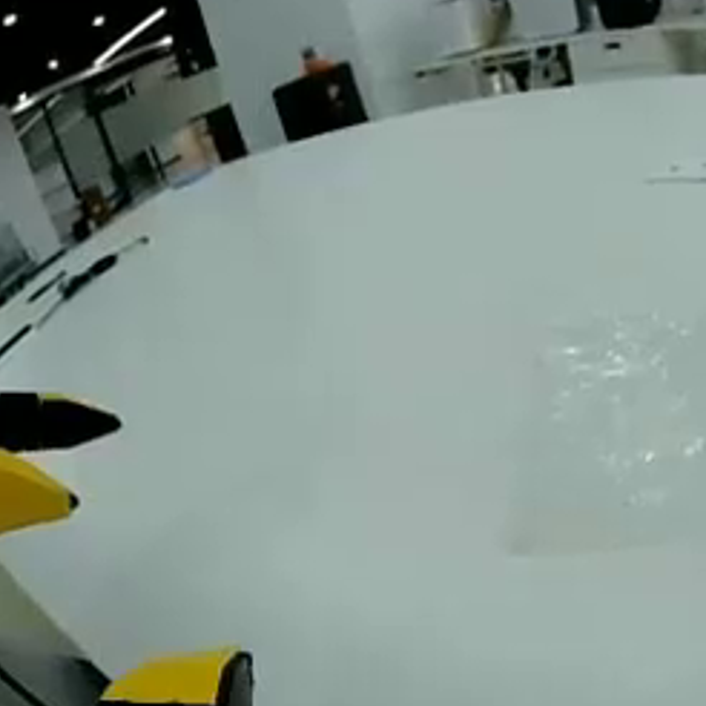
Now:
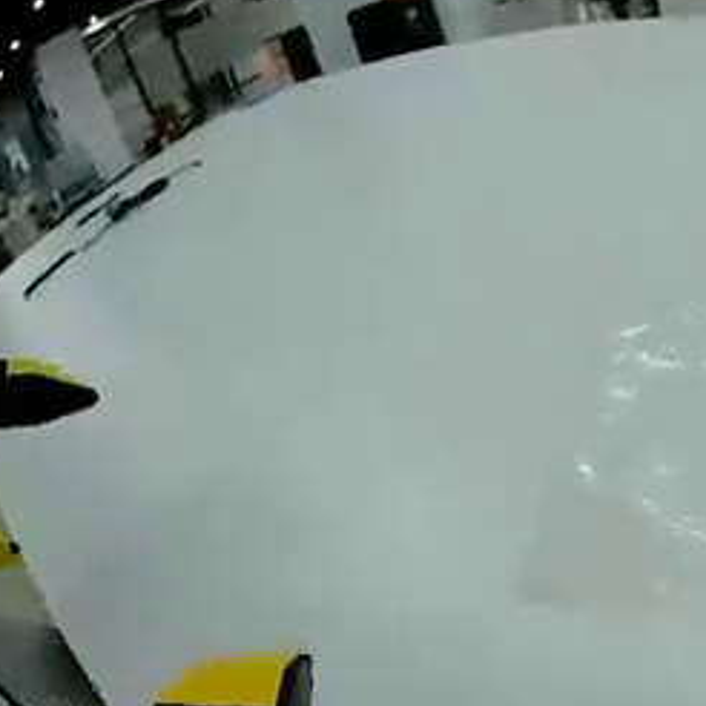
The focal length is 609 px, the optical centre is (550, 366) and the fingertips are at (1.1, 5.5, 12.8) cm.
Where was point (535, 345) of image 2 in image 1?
[487, 368]
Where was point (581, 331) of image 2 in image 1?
[519, 356]
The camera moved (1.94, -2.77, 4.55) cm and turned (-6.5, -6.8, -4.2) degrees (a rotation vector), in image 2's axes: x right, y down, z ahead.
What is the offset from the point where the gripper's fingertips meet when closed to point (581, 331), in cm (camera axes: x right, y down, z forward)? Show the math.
Same point in image 1: (519, 356)
Lens distortion: small
With the camera's turn undone = (519, 356) rotated by (6.5, 6.8, 4.2) degrees = (595, 287)
Parallax in y = 287 − 331 = -44 px
Pixels from centre = 287 − 366 = -79 px
Depth = (focal length × move down − pixels from centre × move ahead) ÷ parallax = (609 × (-2.77) − (-79) × 4.55) ÷ (-44) = (-1686.93 − (-359.45)) ÷ (-44) = -1327.48 ÷ (-44) = 30.2 cm
Right of the camera = (x − centre x) × depth ÷ focal length = (581 − 550) × 30.2 ÷ 609 = 1.5 cm
Down from the camera = (y − centre y) × depth ÷ focal length = (331 − 366) × 30.2 ÷ 609 = -1.7 cm
Offset = (right, down, depth) − fingertips = (1.5, -1.7, 30.2) − (1.1, 5.5, 12.8) = (0.4, -7.2, 17.4) cm
Between the fingers? no
